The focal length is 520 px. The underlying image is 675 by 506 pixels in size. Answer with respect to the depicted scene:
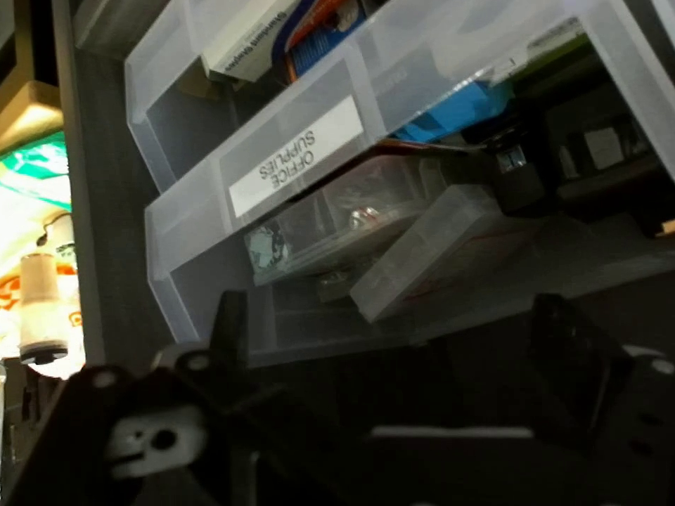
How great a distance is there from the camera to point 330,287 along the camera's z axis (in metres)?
0.400

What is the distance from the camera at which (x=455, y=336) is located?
50.9 centimetres

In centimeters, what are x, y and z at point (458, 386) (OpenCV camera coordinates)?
(11.6, 13.0, 51.0)

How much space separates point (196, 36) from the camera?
0.315m

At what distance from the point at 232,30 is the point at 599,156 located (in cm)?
22.0

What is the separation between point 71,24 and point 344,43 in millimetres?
248

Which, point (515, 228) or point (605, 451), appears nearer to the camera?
point (605, 451)

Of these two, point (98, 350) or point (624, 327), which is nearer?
point (98, 350)

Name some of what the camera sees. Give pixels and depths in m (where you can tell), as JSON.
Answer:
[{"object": "slim pale box", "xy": [425, 249], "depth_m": 0.291}, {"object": "clear plastic case", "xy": [329, 218]}]

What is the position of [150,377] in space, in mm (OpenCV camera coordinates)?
(-42, 28, 113)

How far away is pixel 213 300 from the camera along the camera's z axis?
0.337 m

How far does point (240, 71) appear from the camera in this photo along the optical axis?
0.369 m

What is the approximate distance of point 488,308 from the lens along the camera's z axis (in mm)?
440

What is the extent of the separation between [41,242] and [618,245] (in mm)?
946

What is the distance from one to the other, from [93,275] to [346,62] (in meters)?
0.198

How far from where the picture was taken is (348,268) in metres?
0.385

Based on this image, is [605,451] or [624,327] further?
[624,327]

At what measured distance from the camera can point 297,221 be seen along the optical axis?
0.324 metres
